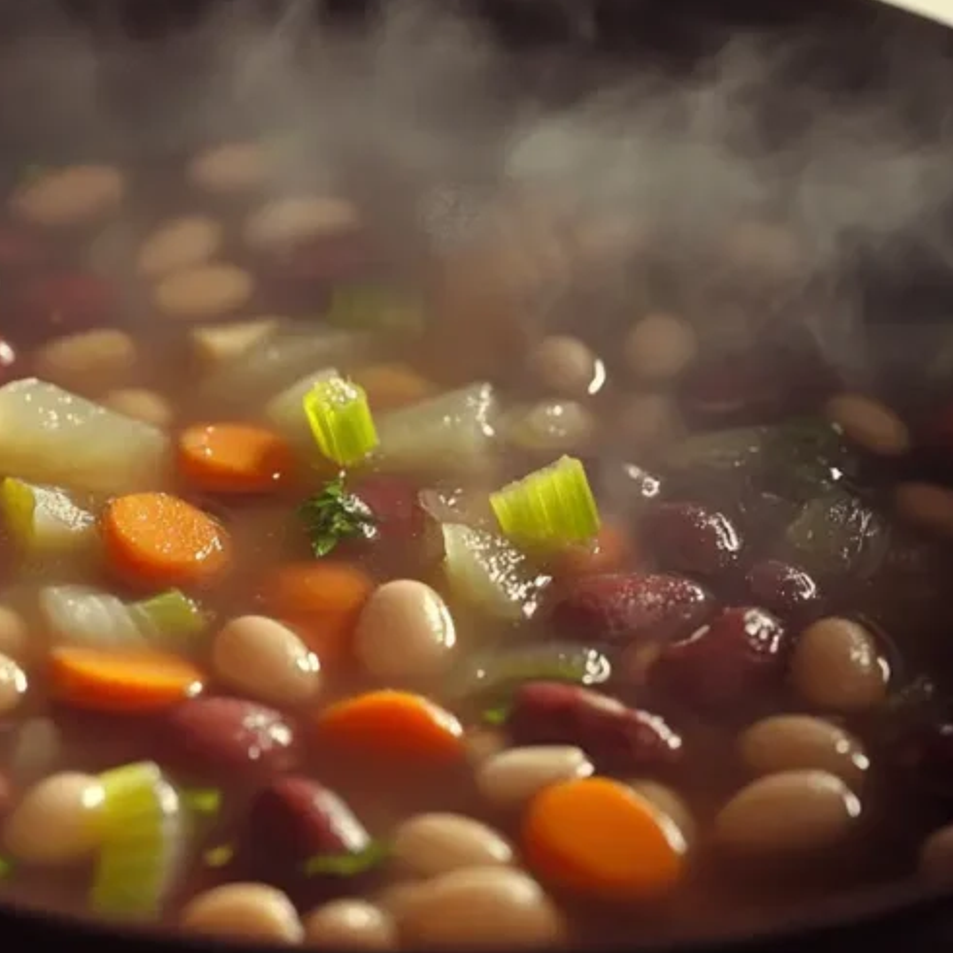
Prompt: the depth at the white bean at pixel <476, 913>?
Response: around 28.3 centimeters

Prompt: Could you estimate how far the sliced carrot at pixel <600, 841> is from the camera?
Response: around 29.4 centimeters

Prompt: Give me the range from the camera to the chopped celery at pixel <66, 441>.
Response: around 34.6 centimeters

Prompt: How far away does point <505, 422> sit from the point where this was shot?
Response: around 34.9 centimeters

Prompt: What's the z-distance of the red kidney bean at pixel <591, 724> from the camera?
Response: around 30.5 centimeters

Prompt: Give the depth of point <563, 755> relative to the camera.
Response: around 30.1 centimeters

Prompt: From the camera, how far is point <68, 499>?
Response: around 33.8 centimeters

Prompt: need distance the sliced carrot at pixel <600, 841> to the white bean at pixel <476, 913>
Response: around 1.8 centimeters

